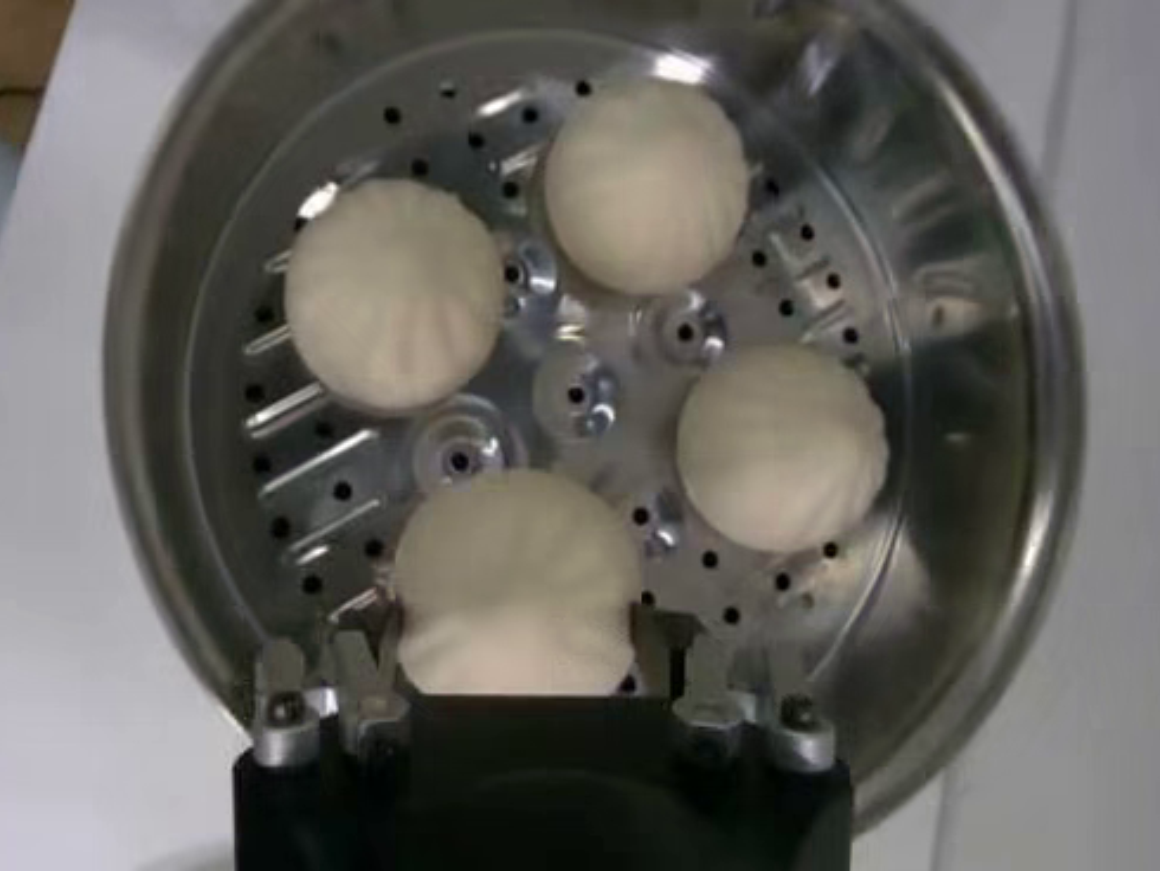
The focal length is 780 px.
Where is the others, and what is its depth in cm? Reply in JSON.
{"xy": [394, 289], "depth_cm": 24.8}
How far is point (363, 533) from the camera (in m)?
0.280
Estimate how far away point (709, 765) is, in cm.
14.6
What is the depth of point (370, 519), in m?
0.281
